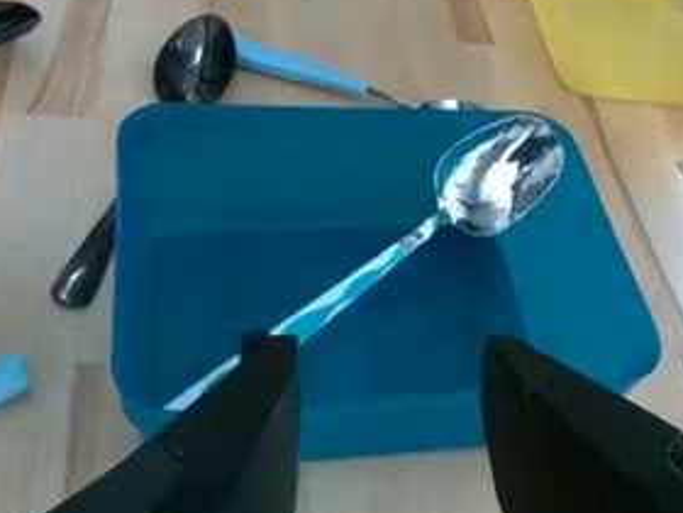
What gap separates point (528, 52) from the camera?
469mm

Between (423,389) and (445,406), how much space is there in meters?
0.065

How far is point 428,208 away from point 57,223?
0.531 ft

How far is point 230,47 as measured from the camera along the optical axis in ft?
1.287

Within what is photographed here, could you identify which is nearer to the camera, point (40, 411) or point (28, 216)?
point (40, 411)

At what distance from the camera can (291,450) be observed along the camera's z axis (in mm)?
91

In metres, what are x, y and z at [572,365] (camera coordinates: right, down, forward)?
(0.091, 0.043, 0.315)

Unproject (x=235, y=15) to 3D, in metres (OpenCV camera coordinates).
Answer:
(-0.059, -0.133, 0.437)

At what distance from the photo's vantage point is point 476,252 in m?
0.370

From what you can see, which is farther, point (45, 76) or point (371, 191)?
point (45, 76)

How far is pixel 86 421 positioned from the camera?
28.9 centimetres

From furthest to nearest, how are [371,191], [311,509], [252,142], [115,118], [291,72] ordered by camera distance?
[291,72]
[115,118]
[371,191]
[252,142]
[311,509]

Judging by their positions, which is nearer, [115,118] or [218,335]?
[218,335]

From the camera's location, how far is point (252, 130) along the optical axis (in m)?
0.310

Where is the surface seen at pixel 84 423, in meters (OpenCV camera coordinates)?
(-0.093, 0.061, 0.288)

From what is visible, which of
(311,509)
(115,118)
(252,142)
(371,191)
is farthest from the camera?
(115,118)

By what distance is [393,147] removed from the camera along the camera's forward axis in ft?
1.086

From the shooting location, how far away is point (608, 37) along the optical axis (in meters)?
0.420

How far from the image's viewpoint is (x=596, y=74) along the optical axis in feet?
1.449

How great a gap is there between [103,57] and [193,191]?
115mm

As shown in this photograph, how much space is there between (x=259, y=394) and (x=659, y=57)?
408mm

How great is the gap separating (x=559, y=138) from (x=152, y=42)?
0.704 feet

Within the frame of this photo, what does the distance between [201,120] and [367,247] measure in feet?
0.325
